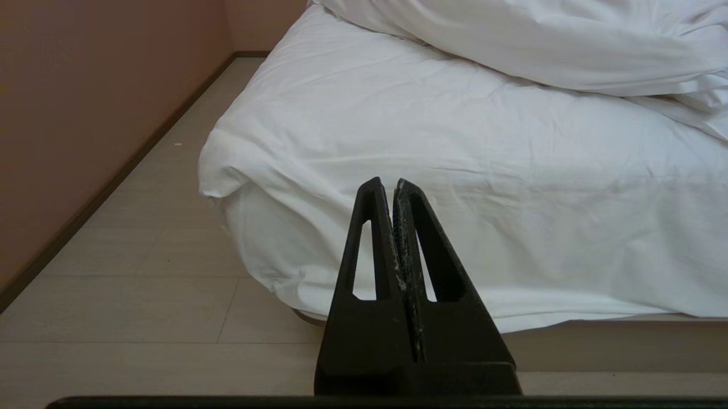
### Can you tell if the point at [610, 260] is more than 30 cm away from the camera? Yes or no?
Yes.

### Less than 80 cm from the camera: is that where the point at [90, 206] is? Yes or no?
No.

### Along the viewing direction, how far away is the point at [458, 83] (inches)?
21.2 in.

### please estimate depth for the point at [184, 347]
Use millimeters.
824 mm.

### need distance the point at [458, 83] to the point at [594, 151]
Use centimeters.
20.8 cm.

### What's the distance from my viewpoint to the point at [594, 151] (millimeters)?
427 mm.

